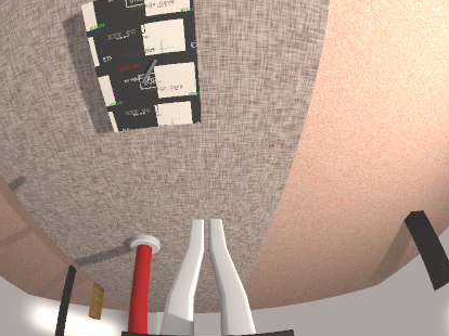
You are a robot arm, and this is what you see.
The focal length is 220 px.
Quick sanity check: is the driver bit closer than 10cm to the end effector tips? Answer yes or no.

No.

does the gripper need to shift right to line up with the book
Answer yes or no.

No.

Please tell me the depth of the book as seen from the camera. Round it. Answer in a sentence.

The camera is 22cm from the book.

